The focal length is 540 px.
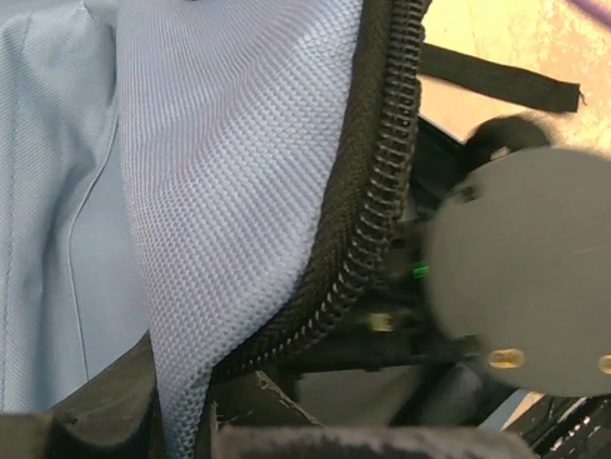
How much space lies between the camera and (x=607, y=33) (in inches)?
16.89

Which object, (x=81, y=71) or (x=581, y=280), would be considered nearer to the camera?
(x=581, y=280)

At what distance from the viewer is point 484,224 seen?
0.469ft

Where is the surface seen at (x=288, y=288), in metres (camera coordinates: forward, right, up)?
(0.087, -0.003, -0.009)

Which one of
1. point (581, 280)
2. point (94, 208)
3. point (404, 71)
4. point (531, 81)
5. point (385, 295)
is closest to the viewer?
point (404, 71)

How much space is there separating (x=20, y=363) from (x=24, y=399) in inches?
0.70

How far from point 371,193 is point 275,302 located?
0.075 ft

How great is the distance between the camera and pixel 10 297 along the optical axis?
250 mm

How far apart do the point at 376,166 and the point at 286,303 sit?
0.03 m

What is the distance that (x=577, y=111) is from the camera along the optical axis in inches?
16.42

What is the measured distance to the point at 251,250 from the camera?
89 mm

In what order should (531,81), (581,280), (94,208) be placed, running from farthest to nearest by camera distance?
(531,81)
(94,208)
(581,280)

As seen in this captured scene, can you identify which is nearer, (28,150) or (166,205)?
(166,205)

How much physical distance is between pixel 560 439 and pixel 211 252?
0.37 meters

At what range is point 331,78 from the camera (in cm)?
9.2

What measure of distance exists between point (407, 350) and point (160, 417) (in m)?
0.14

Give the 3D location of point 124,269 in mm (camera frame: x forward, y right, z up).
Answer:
(271, -95, -21)

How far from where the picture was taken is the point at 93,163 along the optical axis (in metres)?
0.28

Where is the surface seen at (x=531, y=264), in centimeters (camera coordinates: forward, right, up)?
(13.8, 5.3, -0.8)

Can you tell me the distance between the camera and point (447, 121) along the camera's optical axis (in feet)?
1.31

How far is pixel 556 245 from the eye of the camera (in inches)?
5.35

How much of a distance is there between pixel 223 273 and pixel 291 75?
3.6 centimetres

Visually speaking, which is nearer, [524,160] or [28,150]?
[524,160]
